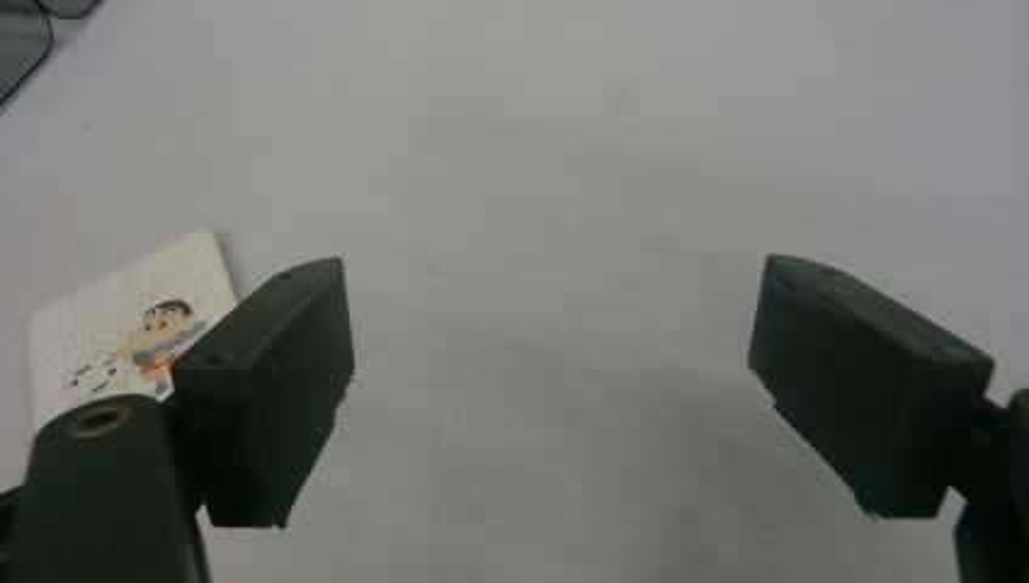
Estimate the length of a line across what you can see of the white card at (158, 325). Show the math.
True size ≈ 5.7 cm
Opposite edges: (33, 389), (232, 289)
Size in pixels = √((232 - 33)² + (389 - 289)²) = 223 px
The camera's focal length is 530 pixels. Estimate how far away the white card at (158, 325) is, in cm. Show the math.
Depth = focal length · true size / size in pixels = 530 · 5.7 / 223 = 13.5 cm
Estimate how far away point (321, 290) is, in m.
0.09
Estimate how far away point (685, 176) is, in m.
0.15
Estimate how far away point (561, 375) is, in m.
0.13
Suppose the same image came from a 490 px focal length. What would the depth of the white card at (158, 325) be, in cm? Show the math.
Depth = focal length · true size / size in pixels = 490 · 5.7 / 223 = 12.5 cm
